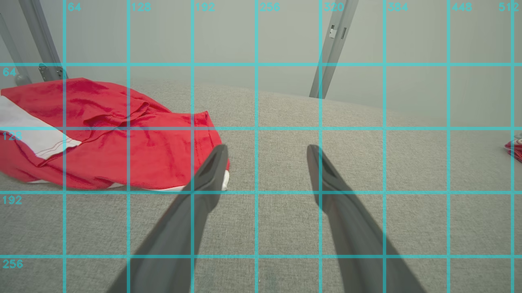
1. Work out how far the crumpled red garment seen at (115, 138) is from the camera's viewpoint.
24.5 cm
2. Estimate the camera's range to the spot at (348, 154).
27.8 cm
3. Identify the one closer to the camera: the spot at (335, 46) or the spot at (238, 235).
the spot at (238, 235)
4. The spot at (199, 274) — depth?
15.1 cm
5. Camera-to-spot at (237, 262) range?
16.1 cm
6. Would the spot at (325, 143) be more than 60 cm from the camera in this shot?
no
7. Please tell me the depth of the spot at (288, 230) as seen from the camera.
18.5 cm
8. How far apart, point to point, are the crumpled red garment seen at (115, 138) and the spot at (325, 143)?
28.2 cm
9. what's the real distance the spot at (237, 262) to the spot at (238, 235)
2.1 cm
